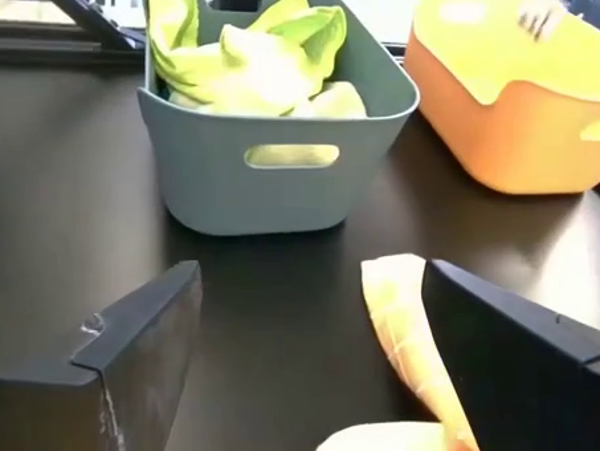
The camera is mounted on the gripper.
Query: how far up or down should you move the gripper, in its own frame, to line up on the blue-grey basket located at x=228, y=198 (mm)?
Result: Down 38 mm.
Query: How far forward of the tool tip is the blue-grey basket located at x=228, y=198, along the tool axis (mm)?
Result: Roughly 181 mm.
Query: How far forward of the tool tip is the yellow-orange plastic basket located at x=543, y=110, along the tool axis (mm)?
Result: Roughly 265 mm.
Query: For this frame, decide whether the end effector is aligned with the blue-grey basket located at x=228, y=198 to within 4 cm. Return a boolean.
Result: False
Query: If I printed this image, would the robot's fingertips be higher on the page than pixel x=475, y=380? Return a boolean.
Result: True.
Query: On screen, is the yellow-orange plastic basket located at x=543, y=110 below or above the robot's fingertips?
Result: Above.
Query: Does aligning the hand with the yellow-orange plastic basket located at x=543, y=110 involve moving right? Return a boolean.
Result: True
